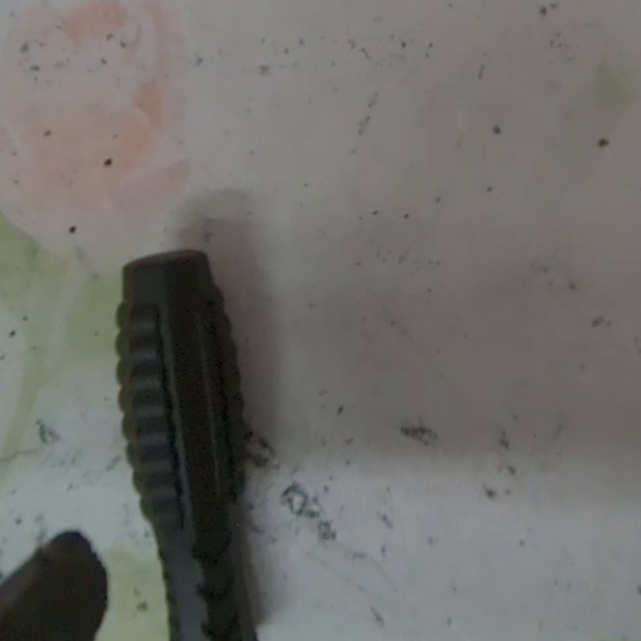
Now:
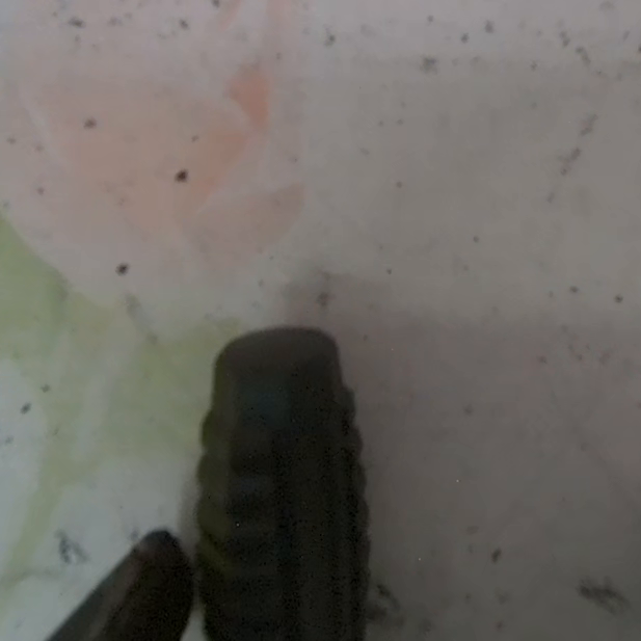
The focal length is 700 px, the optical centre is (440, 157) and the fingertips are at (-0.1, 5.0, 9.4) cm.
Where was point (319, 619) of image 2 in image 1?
[198, 441]
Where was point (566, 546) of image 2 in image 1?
[389, 399]
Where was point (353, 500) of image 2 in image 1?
[220, 360]
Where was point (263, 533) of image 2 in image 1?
[154, 384]
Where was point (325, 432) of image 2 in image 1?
[191, 308]
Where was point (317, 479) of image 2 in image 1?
[187, 342]
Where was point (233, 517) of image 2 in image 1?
[133, 376]
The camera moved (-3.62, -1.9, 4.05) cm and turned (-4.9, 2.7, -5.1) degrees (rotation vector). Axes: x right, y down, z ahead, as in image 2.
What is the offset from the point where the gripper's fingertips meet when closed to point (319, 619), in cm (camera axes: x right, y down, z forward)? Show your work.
Same point in image 1: (198, 441)
Lens distortion: small
Without the rotation = (198, 441) rotated by (4.9, -2.7, 5.1) degrees = (147, 354)
Shift in y = 354 - 619 = -265 px
Pixels from centre = 354 - 157 = 197 px
Depth = (focal length × move down - pixels from centre × move ahead) / shift = (700 × (-1.9) - 197 × 4.05) / (-265) = (-1330 - 797.85) / (-265) = -2127.85 / (-265) = 8.0 cm
Right of the camera ≈ -1.4 cm
Down from the camera ≈ 5.0 cm
Offset = (right, down, depth) - fingertips = (-1.4, 5.0, 8.0) - (-0.1, 5.0, 9.4) = (-1.3, 0.0, -1.4) cm
If I closed now, would that point be between the fingertips? yes
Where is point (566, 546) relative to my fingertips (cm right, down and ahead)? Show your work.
Same point in image 1: (389, 399)
Lens distortion: small
Without the rotation = (389, 399) rotated by (4.9, -2.7, 5.1) degrees = (339, 328)
Shift in x = 339 - 566 = -227 px
Pixels from centre = 339 - 440 = -101 px
Depth = (focal length × move right - pixels from centre × move ahead) / shift = (700 × (-3.62) - (-101) × 4.05) / (-227) = (-2534 - (-409.05)) / (-227) = -2124.95 / (-227) = 9.4 cm
Right of the camera ≈ 1.7 cm
Down from the camera ≈ 4.9 cm
Offset = (right, down, depth) - fingertips = (1.7, 4.9, 9.4) - (-0.1, 5.0, 9.4) = (1.8, -0.1, 0.0) cm
If I closed now, would that point be between the fingertips? yes
